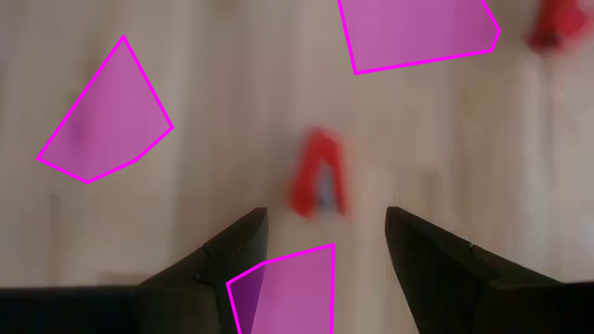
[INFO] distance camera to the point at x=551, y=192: 5.5 in
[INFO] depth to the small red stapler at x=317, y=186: 5.5 in
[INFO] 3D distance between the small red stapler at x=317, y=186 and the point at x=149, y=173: 3.1 in
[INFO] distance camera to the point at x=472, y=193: 5.5 in
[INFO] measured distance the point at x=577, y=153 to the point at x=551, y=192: 0.9 in
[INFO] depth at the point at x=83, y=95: 5.6 in
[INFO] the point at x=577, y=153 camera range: 5.6 in
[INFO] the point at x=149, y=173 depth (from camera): 5.5 in
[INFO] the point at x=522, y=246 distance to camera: 5.4 in
